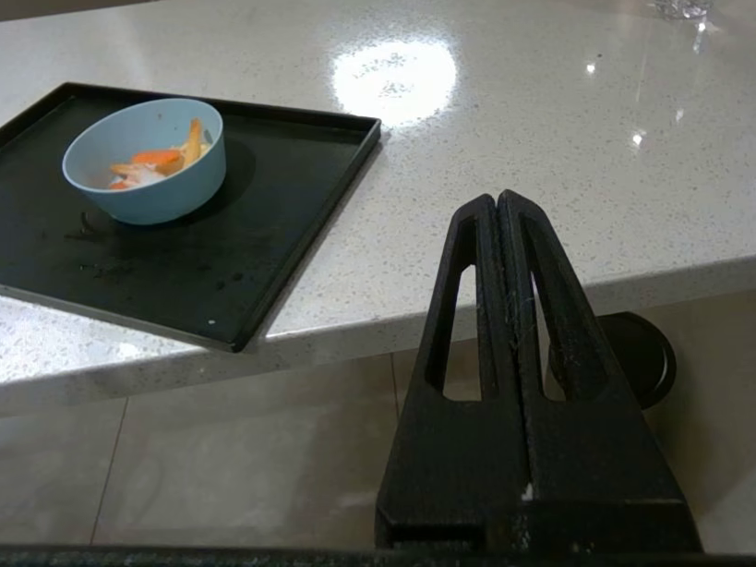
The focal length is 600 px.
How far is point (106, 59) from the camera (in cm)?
67.7
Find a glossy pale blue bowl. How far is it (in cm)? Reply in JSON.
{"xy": [150, 125], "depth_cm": 50.5}
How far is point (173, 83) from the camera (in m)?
0.628
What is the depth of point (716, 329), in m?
0.906
